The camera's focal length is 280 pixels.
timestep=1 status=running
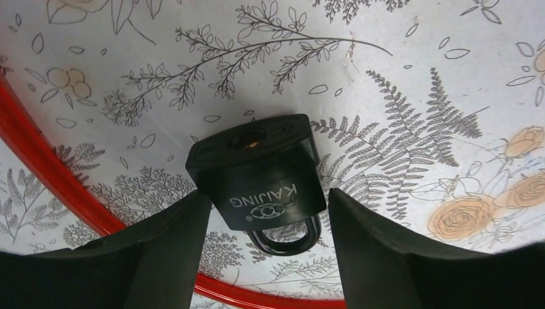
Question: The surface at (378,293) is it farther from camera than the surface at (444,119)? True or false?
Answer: false

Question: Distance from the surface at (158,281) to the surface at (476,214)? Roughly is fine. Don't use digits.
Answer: eighteen centimetres

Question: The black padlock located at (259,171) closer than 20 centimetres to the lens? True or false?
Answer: true

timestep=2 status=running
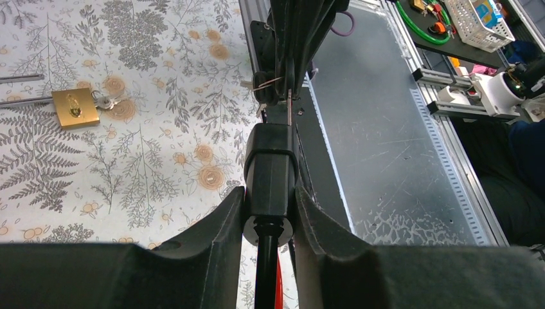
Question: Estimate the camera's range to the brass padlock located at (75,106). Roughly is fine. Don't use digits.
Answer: thirty-seven centimetres

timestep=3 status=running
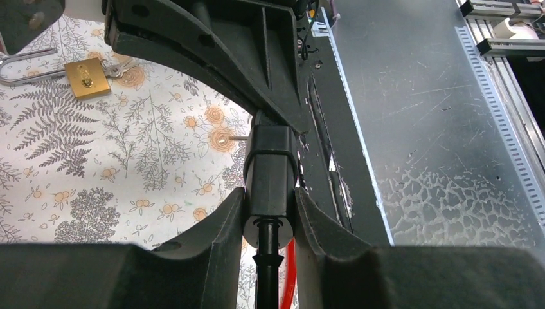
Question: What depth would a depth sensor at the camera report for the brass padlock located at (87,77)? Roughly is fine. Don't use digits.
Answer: thirty-eight centimetres

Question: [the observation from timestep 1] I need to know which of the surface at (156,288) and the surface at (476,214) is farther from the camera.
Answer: the surface at (476,214)

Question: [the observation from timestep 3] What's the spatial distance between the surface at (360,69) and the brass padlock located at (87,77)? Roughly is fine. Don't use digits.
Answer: forty-six centimetres

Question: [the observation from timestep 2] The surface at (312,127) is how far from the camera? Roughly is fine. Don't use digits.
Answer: fifty-five centimetres

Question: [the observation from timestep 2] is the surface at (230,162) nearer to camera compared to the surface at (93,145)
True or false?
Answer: false

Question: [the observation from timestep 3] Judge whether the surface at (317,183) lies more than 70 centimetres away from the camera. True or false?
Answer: false

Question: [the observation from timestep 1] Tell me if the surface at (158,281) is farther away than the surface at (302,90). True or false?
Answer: false

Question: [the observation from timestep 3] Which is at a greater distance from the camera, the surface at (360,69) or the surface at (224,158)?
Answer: the surface at (360,69)

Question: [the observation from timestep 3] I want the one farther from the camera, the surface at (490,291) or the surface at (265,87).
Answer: the surface at (265,87)

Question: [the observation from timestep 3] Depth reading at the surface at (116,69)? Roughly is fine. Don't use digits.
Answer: forty-one centimetres

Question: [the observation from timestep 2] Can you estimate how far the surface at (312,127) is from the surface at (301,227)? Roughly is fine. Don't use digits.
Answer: forty-seven centimetres

